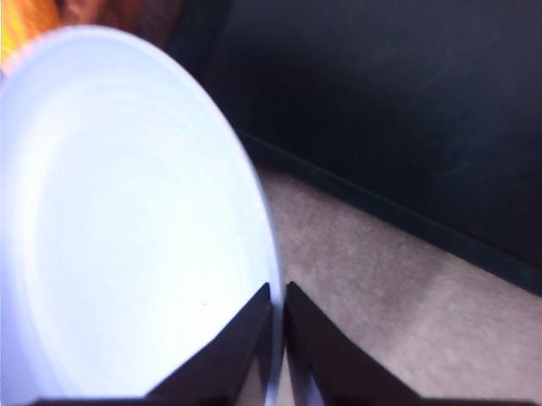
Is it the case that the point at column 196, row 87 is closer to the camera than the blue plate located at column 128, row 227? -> Yes
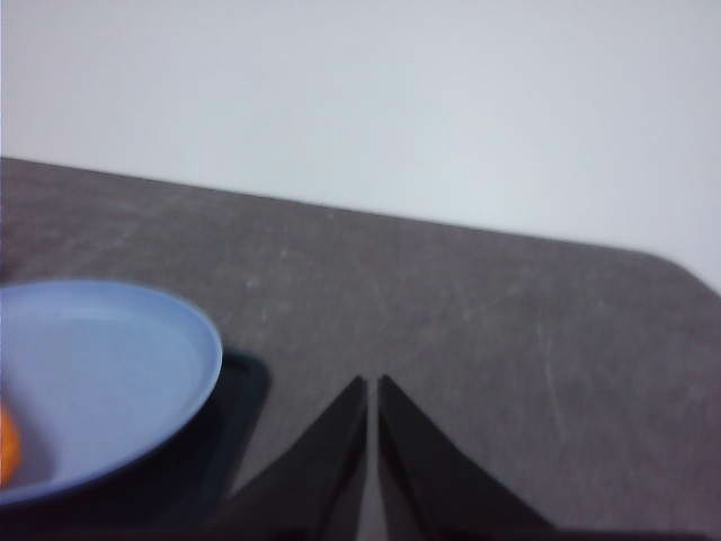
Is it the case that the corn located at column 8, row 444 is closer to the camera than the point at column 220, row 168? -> Yes
